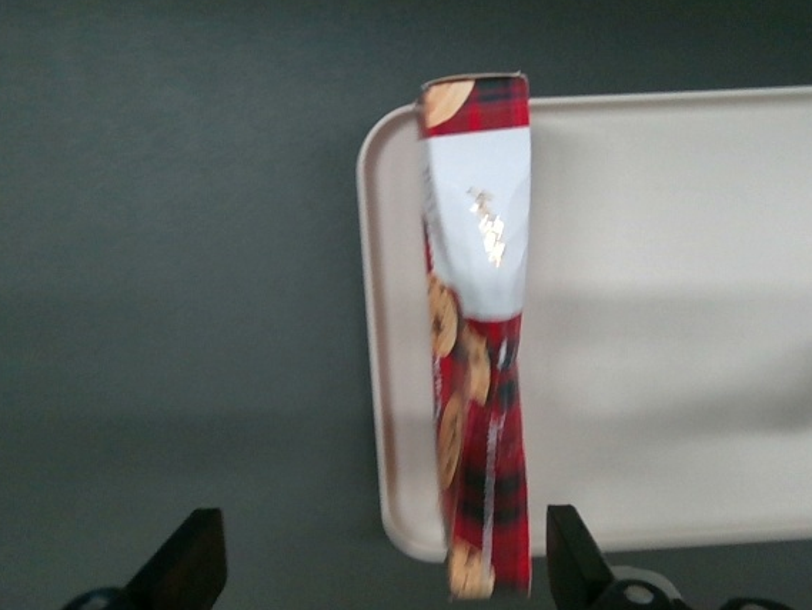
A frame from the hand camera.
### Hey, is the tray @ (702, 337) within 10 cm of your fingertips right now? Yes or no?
No

